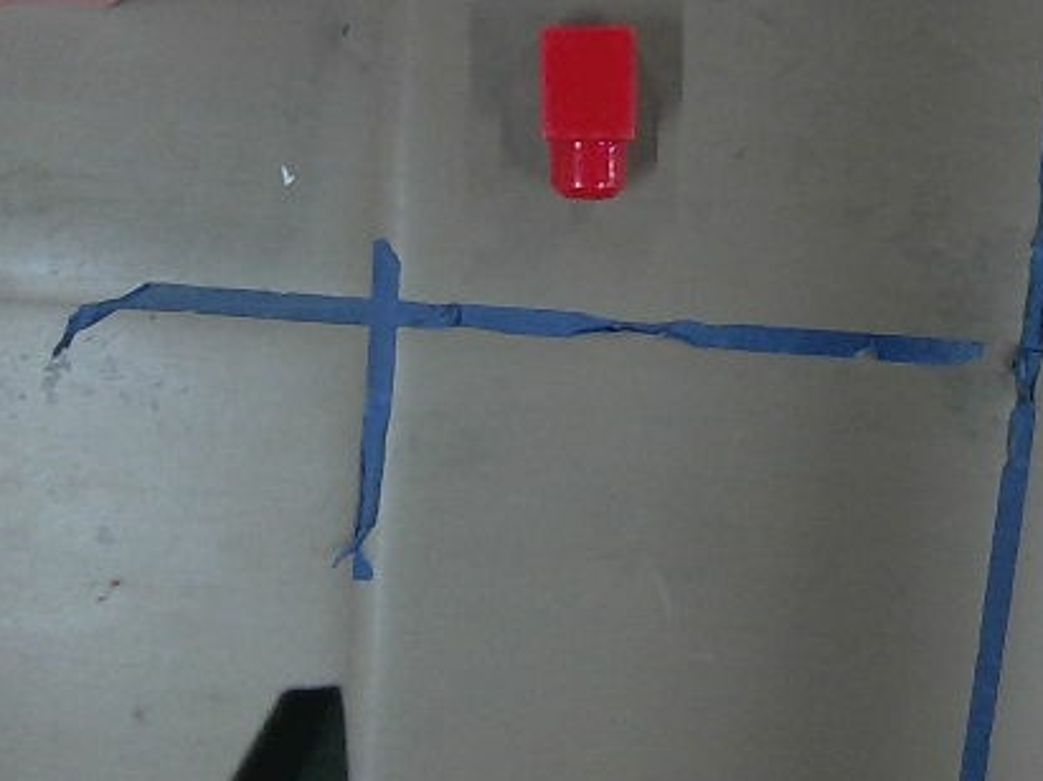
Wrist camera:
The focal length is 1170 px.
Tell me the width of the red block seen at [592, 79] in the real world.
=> Around 3.1 centimeters across.
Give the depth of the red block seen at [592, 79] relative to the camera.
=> The camera is 39.1 centimeters from the red block seen at [592, 79].
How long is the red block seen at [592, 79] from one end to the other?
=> Around 5.8 centimeters, longest side.
